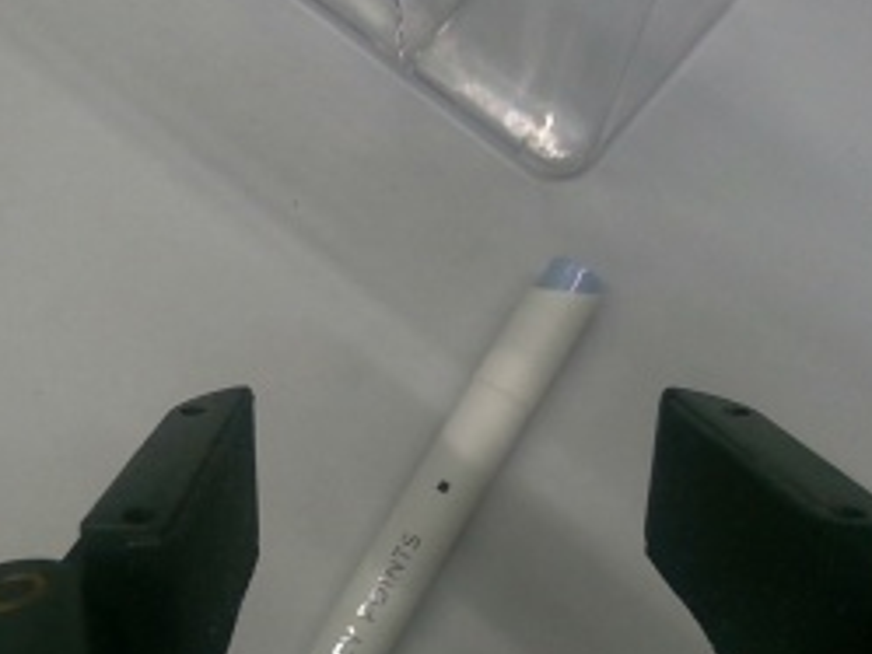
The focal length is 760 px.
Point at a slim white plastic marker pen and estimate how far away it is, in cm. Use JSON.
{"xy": [425, 547], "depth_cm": 13.4}
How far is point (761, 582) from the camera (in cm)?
7.2
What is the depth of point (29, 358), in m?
0.156
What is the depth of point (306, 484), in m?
0.148
